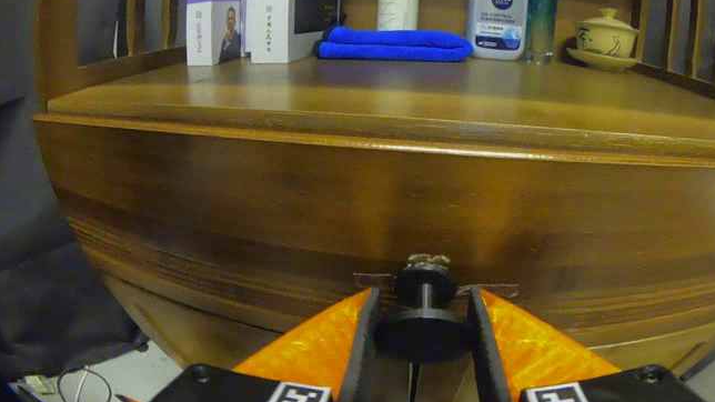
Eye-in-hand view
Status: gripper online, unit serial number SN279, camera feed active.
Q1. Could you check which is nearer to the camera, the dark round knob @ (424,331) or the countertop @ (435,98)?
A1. The dark round knob.

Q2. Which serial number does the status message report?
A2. Serial number SN279

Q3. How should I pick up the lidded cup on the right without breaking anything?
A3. Lift it gently by its saucer with one hand while steadying the lid with the other.

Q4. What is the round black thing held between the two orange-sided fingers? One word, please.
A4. Knob

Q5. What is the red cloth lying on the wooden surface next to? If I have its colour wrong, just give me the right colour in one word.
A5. Blue

